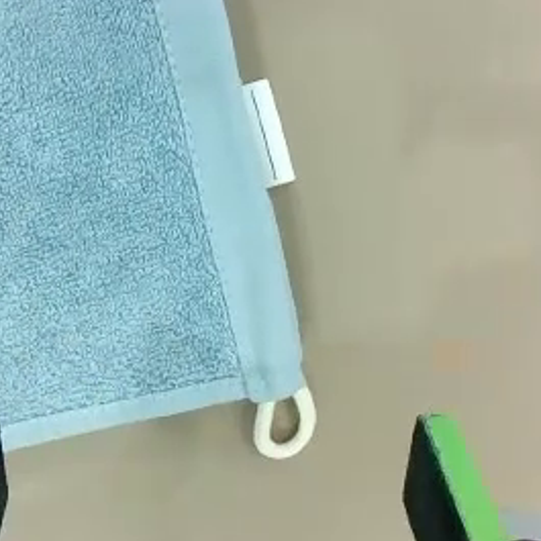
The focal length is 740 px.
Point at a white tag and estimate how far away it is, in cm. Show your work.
Location: (270, 137)
Edge pixels: (256, 83), (281, 184)
Apparent size = √((281 − 256)² + (184 − 83)²) = 104 px
Actual size ≈ 3.0 cm
Depth = focal length × actual size ÷ apparent size = 740 × 3.0 ÷ 104 = 21.3 cm
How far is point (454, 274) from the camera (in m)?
0.222
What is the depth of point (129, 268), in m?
0.213
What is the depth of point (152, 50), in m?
0.201
